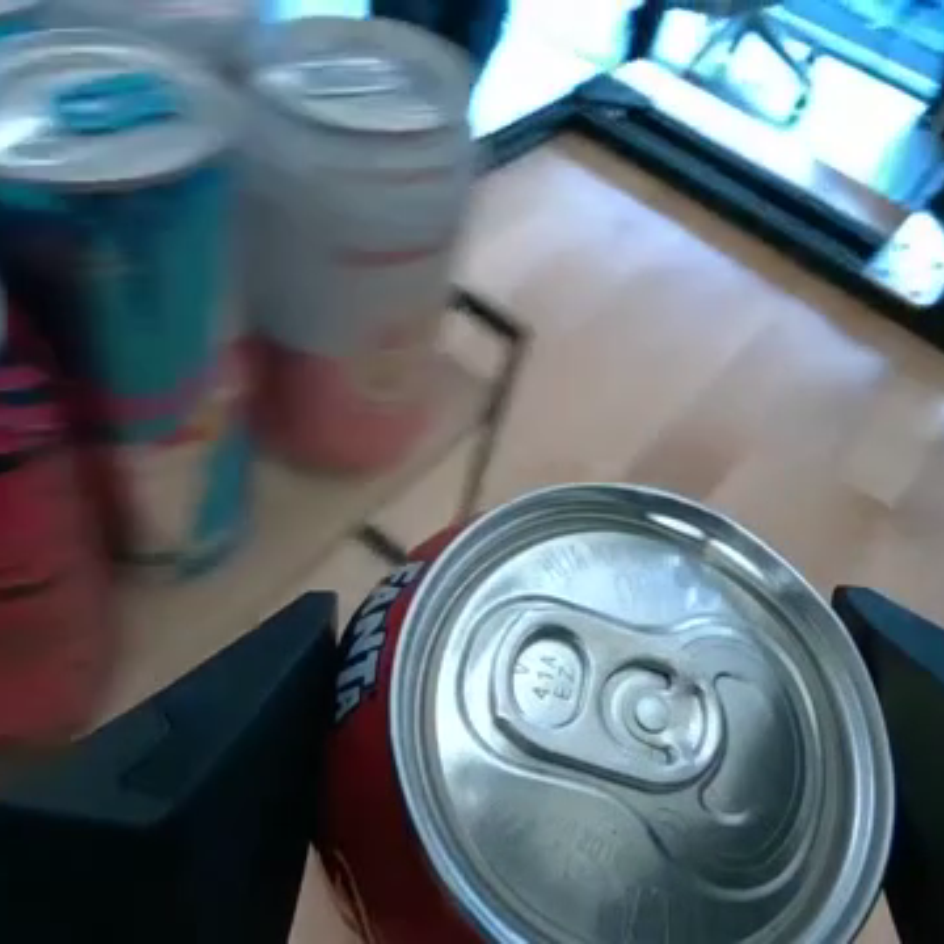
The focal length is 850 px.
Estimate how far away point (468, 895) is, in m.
0.07
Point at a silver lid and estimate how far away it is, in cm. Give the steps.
Pixel: (641, 743)
Endpoints: (392, 714), (879, 714)
Size in pixels = 879 - 392 = 487 px
Real size ~ 4.8 cm
Distance = focal length * real size / size in pixels = 850 * 4.8 / 487 = 8.4 cm
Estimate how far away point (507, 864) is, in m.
0.08
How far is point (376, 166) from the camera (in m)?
0.20
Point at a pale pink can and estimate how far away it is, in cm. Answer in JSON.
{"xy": [360, 145], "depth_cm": 19.2}
